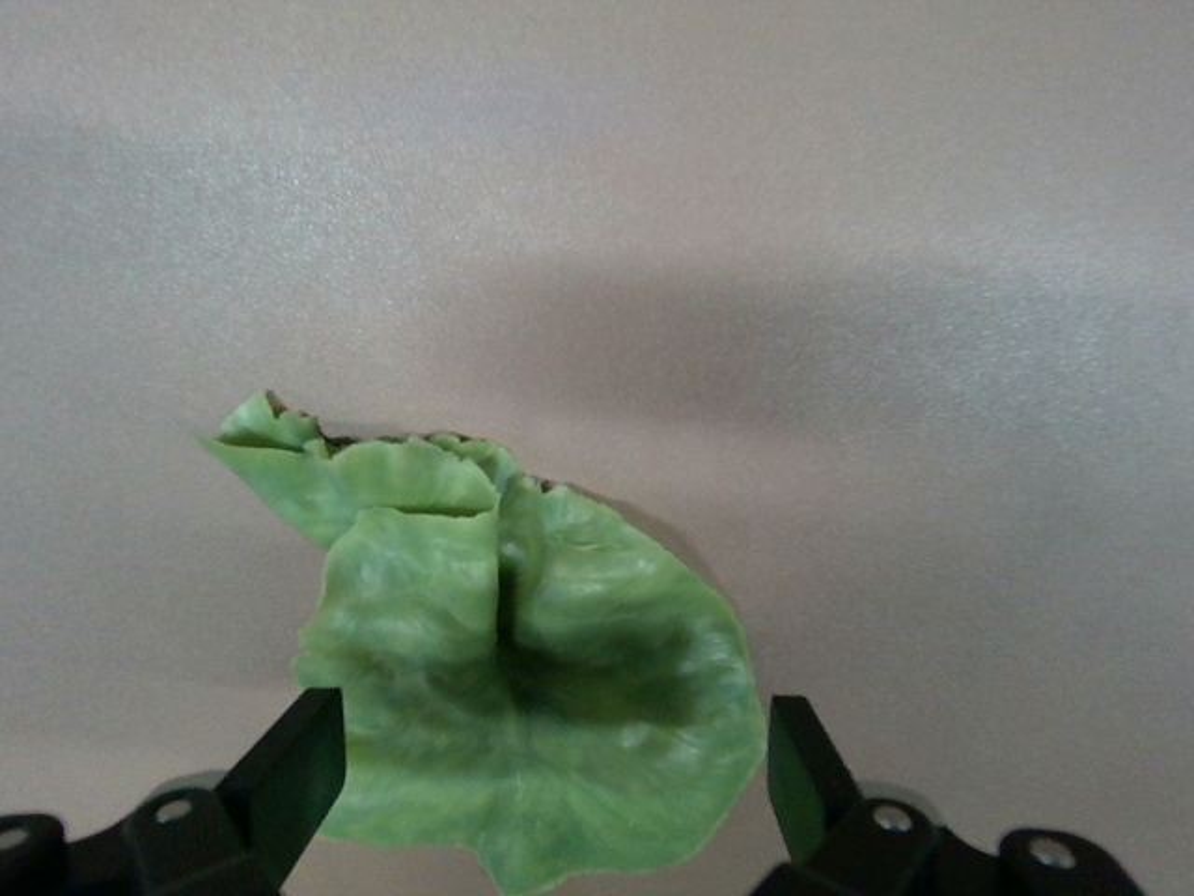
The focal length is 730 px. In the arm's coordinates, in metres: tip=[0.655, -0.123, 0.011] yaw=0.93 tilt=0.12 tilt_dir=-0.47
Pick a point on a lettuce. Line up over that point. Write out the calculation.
Lettuce: pixel (532, 674)
Going straight down, the gripper lands at: (558, 720)
Error right in the image ≈ -0.006 m
Error up in the image ≈ 0.009 m
Image right, in the arm's axes = (cos(yaw), sin(yaw)) = (cos(0.93), sin(0.93)) = (0.598, 0.802)
Image up, in the arm's axes = (-sin(yaw), cos(yaw)) = (-0.802, 0.598)
Move = error right × image right + error up × image up = -0.006 × (0.598, 0.802) + 0.009 × (-0.802, 0.598) = (-0.011, 0.001) m
Goal = tip + move = (0.655, -0.123) + (-0.011, 0.001) = (0.644, -0.122) m
Length of the move = √((-0.011)² + 0.001²) = 0.011 m
Lined up before the move (within 0.02 m)? 0.011 < 0.02, so yes
